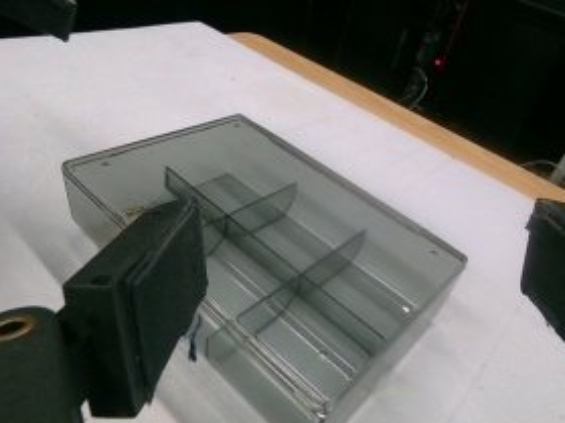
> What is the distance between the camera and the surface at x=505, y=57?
Roughly 1.55 m.
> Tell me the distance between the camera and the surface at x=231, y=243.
It's 0.26 m away.
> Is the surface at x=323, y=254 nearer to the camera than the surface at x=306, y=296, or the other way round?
The surface at x=306, y=296 is nearer.
